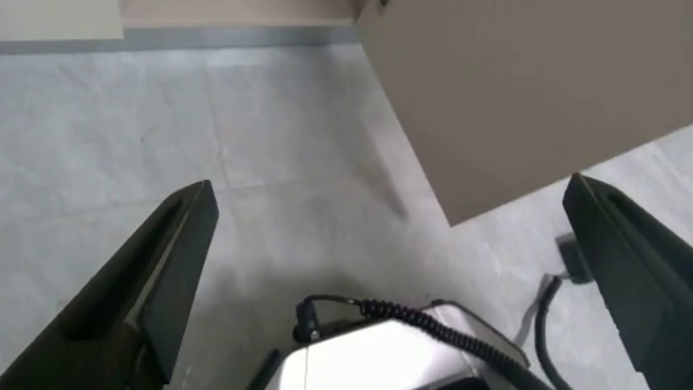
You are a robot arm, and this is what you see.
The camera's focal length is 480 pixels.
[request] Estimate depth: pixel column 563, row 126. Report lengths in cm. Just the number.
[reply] 52.6
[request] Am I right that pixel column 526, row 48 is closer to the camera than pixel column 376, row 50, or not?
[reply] yes
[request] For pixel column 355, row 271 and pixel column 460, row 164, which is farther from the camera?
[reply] pixel column 355, row 271
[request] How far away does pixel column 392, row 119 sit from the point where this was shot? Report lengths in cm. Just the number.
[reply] 94.6
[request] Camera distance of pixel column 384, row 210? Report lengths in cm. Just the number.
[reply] 89.6
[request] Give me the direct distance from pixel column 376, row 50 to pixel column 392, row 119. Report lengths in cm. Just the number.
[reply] 16.4
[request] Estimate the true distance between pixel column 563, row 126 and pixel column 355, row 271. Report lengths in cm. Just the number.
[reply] 44.9
